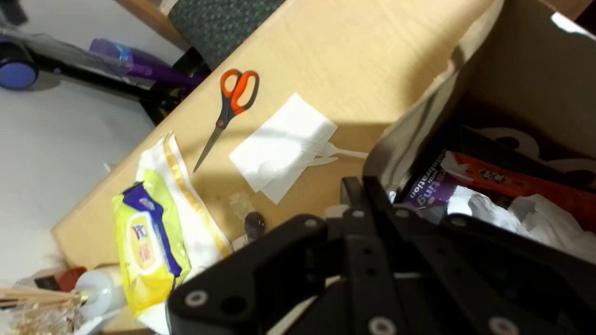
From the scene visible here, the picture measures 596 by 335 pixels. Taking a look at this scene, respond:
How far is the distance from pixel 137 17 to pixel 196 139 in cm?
81.0

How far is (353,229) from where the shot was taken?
0.12m

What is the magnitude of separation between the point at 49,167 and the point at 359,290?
98.4cm

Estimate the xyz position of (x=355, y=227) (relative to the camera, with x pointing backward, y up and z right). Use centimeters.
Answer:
(-11.9, -2.1, 1.9)

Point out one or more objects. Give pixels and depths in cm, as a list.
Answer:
- yellow packet (147, 246): 58.1 cm
- white fork (329, 149): 54.9 cm

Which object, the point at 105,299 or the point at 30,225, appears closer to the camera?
the point at 105,299

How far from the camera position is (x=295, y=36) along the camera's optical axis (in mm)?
586

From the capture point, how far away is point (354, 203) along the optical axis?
0.14 metres

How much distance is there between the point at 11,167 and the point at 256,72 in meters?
0.60

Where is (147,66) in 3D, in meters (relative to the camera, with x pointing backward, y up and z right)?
(-1.252, 0.373, -0.560)

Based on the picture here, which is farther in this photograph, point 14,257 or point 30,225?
point 30,225

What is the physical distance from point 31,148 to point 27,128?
72 millimetres

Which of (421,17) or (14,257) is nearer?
(421,17)

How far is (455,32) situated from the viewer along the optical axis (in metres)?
0.51

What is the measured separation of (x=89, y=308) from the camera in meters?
0.55

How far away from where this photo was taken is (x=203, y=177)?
0.61 metres

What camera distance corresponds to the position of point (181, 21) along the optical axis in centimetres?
102.9

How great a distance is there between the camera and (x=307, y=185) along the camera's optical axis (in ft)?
1.82
